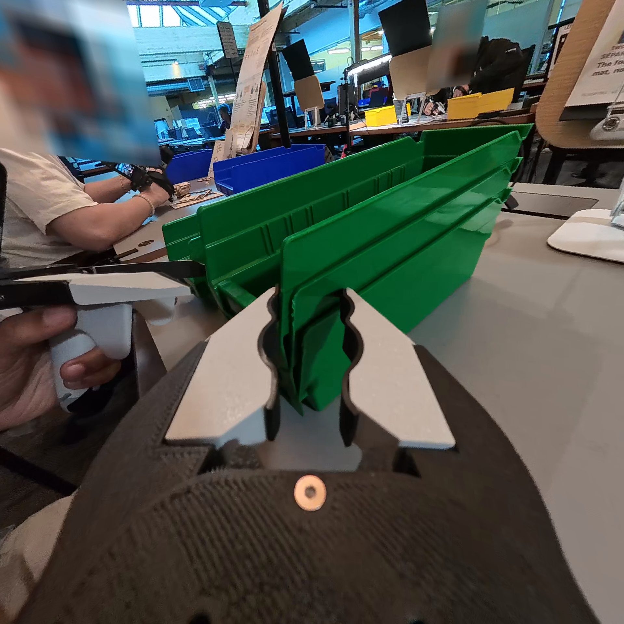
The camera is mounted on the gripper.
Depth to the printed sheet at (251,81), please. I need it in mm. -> ~982 mm.
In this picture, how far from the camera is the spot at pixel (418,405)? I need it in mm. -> ~71 mm.
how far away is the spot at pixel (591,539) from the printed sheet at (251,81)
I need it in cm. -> ~135.0 cm.
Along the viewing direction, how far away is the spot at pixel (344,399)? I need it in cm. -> ~7.3 cm.
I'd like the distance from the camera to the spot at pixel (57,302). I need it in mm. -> ~155 mm.
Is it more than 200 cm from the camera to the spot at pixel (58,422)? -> No.
